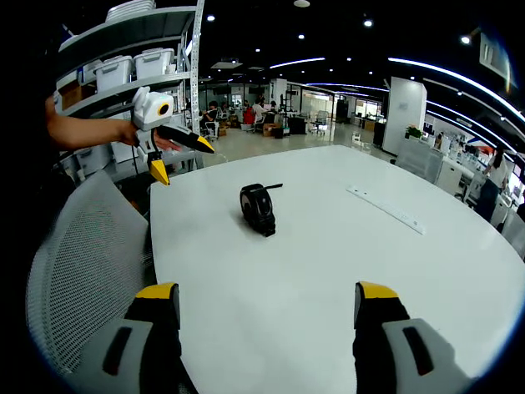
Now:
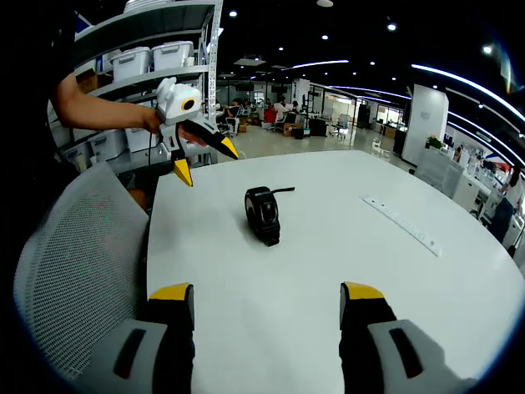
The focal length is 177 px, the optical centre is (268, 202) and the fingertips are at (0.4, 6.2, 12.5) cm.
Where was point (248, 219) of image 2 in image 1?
[244, 215]
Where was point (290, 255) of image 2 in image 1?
[286, 246]
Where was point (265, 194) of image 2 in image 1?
[259, 190]
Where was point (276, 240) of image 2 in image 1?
[272, 231]
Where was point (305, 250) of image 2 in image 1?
[299, 238]
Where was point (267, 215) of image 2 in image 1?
[263, 208]
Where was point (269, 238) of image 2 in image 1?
[266, 229]
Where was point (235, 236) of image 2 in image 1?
[233, 231]
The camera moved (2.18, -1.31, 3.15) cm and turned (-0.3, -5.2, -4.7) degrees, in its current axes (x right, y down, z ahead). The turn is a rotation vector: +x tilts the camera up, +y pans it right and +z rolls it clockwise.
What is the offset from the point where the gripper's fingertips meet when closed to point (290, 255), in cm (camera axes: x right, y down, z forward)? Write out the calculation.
Match in image 1: (286, 246)
Lens distortion: small
With the camera's turn undone = (286, 246) rotated by (0.3, 5.2, 4.7) degrees = (299, 248)
Shift in x = 299 - 290 = 9 px, too small to triangulate
Depth by eye: about 30.1 cm
Right of the camera: about 3.9 cm
Down from the camera: about 9.4 cm
From the fingertips = (right, down, depth) - fingertips = (3.9, 9.4, 30.1) - (0.4, 6.2, 12.5) = (3.5, 3.2, 17.6) cm
Between the fingers? no
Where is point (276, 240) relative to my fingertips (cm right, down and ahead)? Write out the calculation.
Match in image 1: (272, 231)
Lens distortion: small
With the camera's turn undone = (272, 231) rotated by (0.3, 5.2, 4.7) degrees = (286, 231)
Shift in x = 286 - 276 = 10 px
Pixels from centre = 286 - 268 = 18 px
Depth = (focal length * move right - pixels from centre * move ahead) / shift = (177 * 2.18 - 18 * 3.15) / 10 = (385.86 - 56.7) / 10 = 329.16 / 10 = 32.9 cm
Right of the camera: about 1.5 cm
Down from the camera: about 7.3 cm
From the fingertips = (right, down, depth) - fingertips = (1.5, 7.3, 32.9) - (0.4, 6.2, 12.5) = (1.1, 1.1, 20.4) cm
Between the fingers? no
